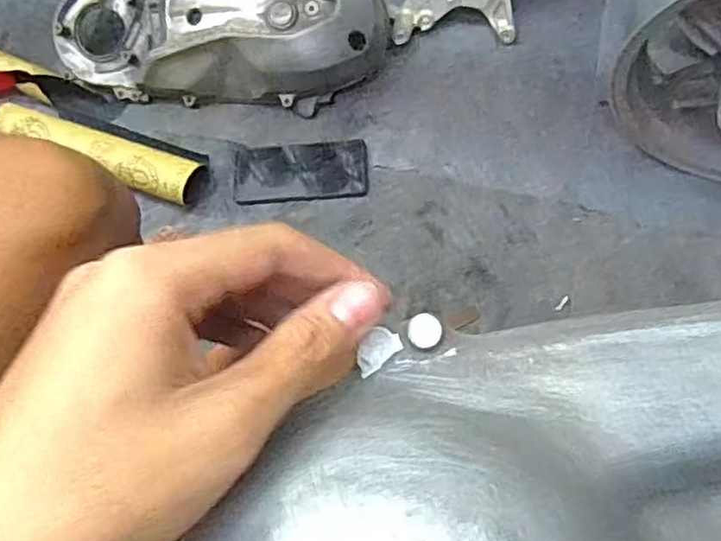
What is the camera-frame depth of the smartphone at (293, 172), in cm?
84.6
